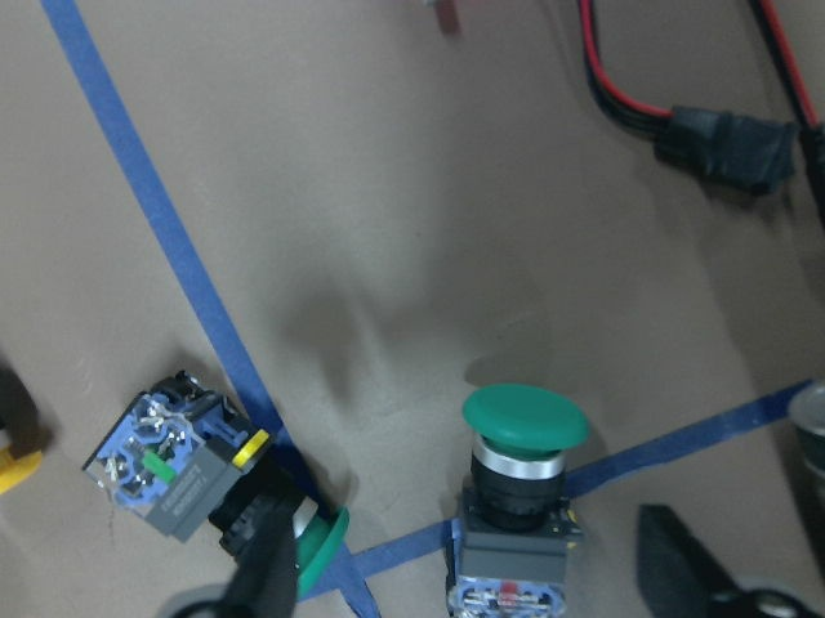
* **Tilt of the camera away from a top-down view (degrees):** 10 deg
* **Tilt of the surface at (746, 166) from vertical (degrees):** 84 deg
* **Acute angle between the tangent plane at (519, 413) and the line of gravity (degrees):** 14 deg
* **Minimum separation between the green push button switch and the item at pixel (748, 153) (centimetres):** 7.9 cm
